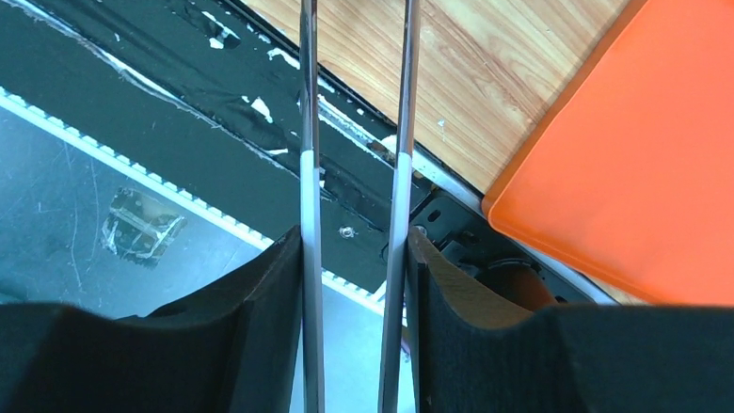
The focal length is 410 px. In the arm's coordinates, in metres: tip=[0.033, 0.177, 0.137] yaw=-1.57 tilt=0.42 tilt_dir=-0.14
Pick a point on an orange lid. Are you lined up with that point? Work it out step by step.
Orange lid: pixel (632, 191)
Spot straight below the gripper: (352, 129)
Offset right in the picture ≈ 0.208 m
Offset up in the picture ≈ -0.053 m
Picture right, in the arm's axes = (cos(yaw), sin(yaw)) = (cos(-1.57), sin(-1.57)) = (0.001, -1.000)
Picture up, in the arm's axes = (-sin(yaw), cos(yaw)) = (1.000, 0.001)
Move = offset right × picture right + offset up × picture up = 0.208 × (0.001, -1.000) + (-0.053) × (1.000, 0.001) = (-0.053, -0.208) m
Target = tip + move = (0.033, 0.177) + (-0.053, -0.208) = (-0.020, -0.031) m
Length of the move = √((-0.053)² + (-0.208)²) = 0.215 m
Lined up (within 0.02 m)? 0.215 ≥ 0.02, so no
